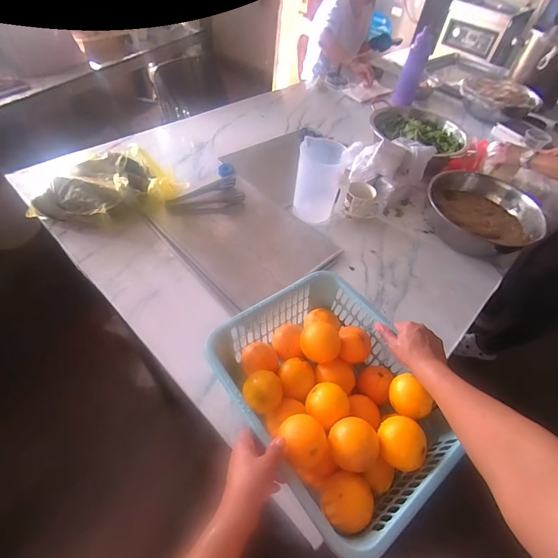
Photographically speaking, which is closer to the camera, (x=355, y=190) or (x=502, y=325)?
(x=355, y=190)

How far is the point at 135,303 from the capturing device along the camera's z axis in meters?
0.741

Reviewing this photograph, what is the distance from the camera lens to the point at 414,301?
807 mm

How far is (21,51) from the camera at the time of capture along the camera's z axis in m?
1.467

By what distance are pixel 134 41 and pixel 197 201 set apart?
57.58 inches

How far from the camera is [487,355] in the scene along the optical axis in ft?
5.005

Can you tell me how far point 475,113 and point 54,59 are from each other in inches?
78.24

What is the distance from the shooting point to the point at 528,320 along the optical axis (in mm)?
1406

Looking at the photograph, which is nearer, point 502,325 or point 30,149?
point 502,325

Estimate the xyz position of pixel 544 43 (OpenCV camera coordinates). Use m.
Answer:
(1.226, -1.087, 1.502)

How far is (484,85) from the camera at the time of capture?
149.6 cm

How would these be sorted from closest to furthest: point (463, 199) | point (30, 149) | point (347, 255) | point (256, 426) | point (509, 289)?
point (256, 426)
point (347, 255)
point (463, 199)
point (509, 289)
point (30, 149)

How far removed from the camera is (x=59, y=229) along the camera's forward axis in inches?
34.04

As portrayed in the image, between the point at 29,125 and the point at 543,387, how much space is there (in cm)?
303.2

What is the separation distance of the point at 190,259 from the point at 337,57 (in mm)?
1663

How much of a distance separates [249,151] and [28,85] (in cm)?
108.8

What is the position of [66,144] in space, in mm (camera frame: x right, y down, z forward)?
(-1356, -858, 2077)

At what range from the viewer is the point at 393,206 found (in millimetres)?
1047

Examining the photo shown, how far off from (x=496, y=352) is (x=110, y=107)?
8.883 feet

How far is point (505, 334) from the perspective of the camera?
153.7 cm

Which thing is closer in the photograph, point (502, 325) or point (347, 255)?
point (347, 255)

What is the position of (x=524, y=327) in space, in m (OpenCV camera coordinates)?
(1.082, 0.215, 1.435)

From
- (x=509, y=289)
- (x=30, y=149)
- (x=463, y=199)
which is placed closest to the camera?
(x=463, y=199)
